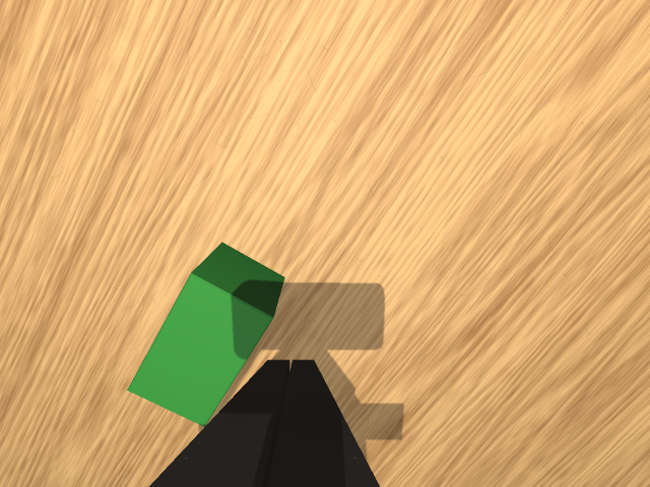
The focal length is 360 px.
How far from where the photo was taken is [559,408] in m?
0.30

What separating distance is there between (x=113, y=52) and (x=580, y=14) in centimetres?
28.8

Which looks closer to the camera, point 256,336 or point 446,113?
point 256,336

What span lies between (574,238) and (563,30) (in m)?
0.14

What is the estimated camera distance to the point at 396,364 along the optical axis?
286mm

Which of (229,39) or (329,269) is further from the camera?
(329,269)

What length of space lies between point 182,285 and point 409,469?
0.25m

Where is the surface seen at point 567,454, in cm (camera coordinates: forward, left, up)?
(31.1, -20.8, -18.1)

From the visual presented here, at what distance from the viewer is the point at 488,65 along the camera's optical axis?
0.23m

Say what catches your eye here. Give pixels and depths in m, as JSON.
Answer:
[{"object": "block", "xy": [208, 334], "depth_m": 0.205}]

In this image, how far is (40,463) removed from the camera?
0.31 meters

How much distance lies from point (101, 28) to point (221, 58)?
0.244 feet

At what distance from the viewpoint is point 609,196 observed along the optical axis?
0.824 feet

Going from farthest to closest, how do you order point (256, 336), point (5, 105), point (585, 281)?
point (585, 281)
point (5, 105)
point (256, 336)

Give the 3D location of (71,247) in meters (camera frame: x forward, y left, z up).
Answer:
(0.258, 0.181, -0.003)

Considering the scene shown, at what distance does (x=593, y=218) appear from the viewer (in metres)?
0.26

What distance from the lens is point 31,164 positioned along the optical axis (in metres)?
0.24

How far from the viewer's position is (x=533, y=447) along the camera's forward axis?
30.9cm
